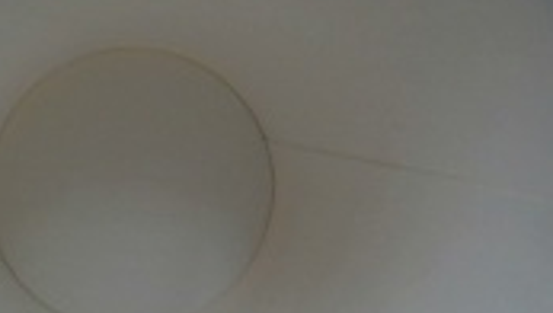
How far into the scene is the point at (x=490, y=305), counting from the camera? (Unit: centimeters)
8 cm
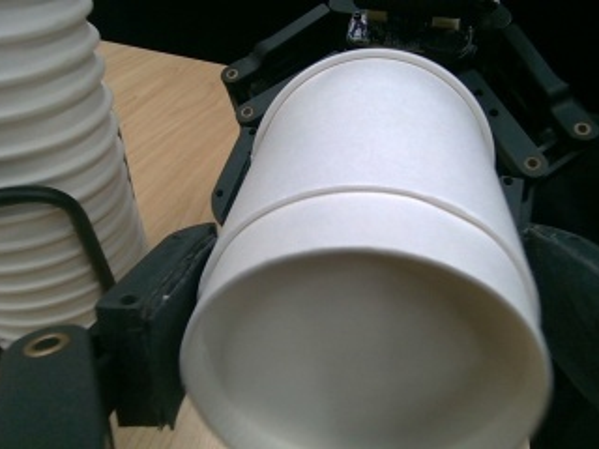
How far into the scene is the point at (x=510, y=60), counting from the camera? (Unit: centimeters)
14 cm
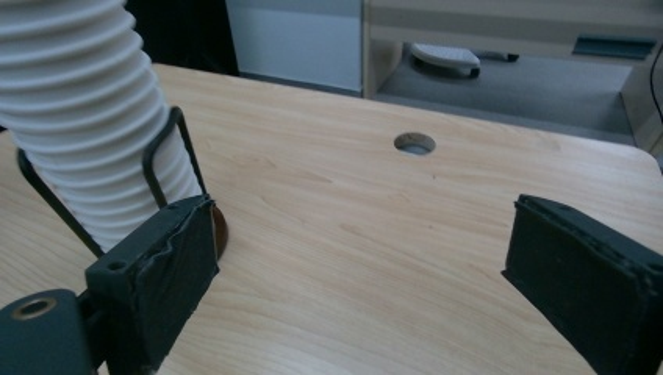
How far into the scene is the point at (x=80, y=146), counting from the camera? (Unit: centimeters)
18 cm
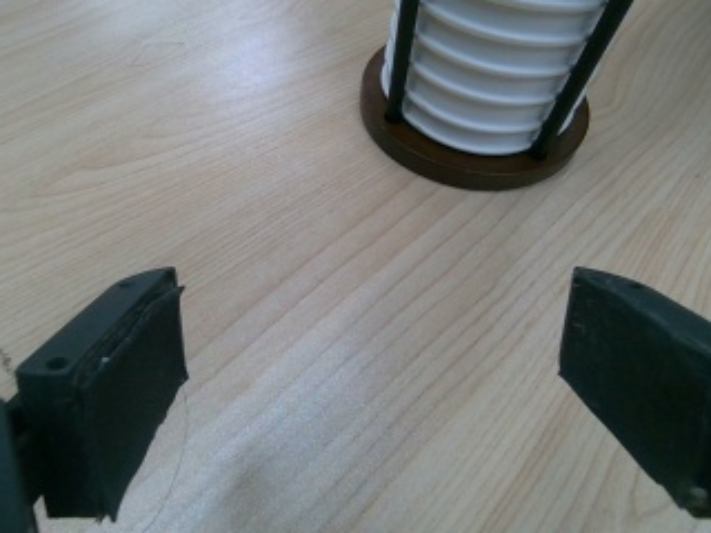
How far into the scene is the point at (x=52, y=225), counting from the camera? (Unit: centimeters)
19 cm
